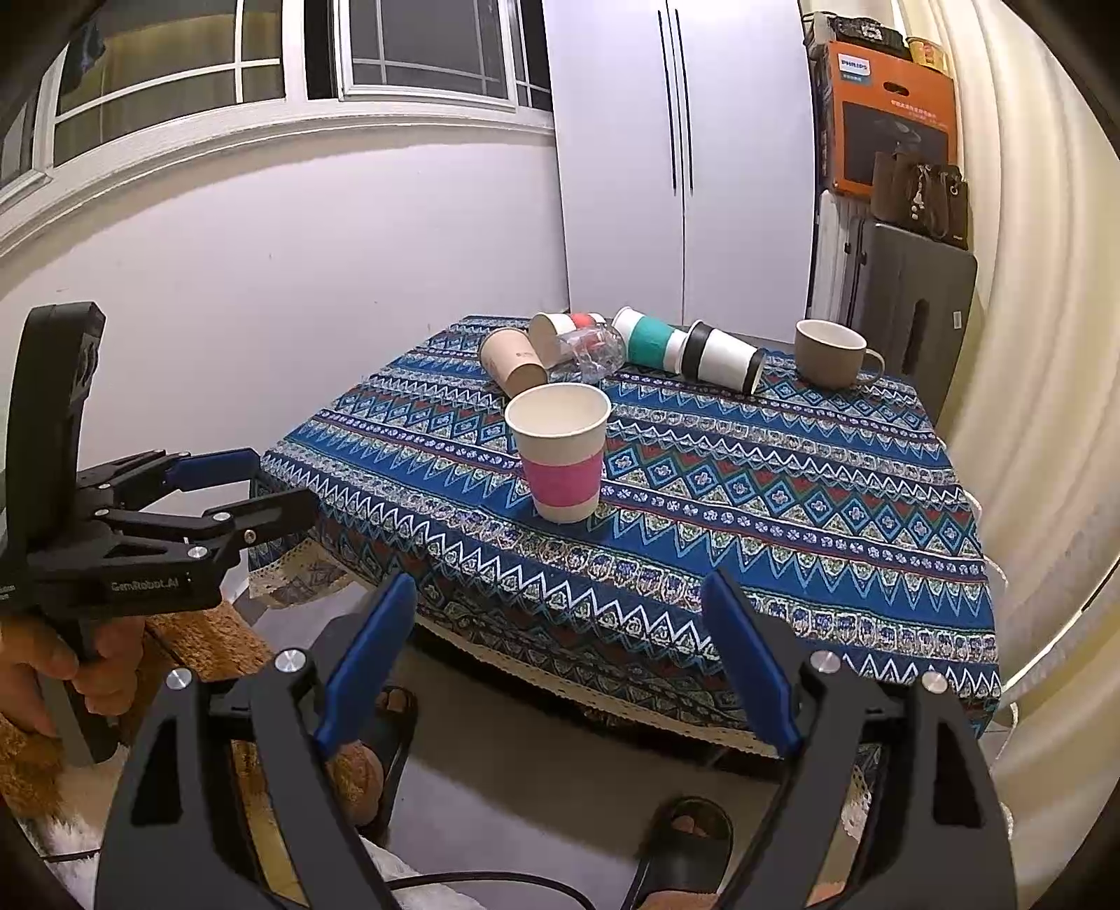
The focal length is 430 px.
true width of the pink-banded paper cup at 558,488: 6.0 centimeters
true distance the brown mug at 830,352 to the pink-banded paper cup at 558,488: 38.4 centimeters
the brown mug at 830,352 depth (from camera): 43.1 centimeters
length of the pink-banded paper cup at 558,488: 10.6 centimeters
